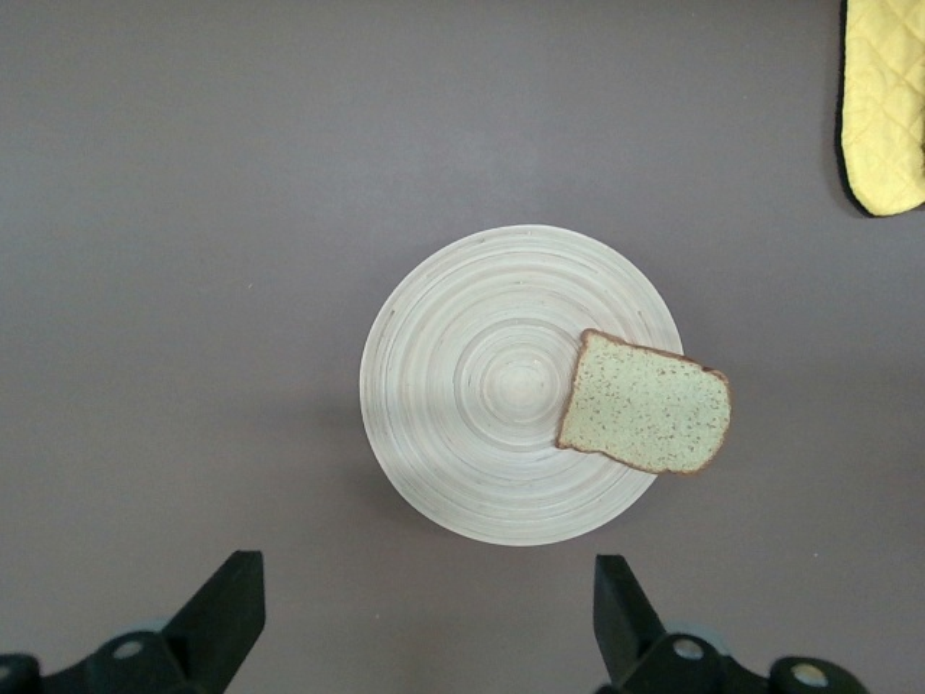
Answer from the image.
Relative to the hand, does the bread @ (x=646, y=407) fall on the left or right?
right
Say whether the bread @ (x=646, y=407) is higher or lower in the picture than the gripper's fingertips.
higher
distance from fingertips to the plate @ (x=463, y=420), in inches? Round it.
15 in
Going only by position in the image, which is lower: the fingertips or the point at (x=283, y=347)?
the fingertips
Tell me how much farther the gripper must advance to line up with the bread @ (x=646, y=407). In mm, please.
340 mm
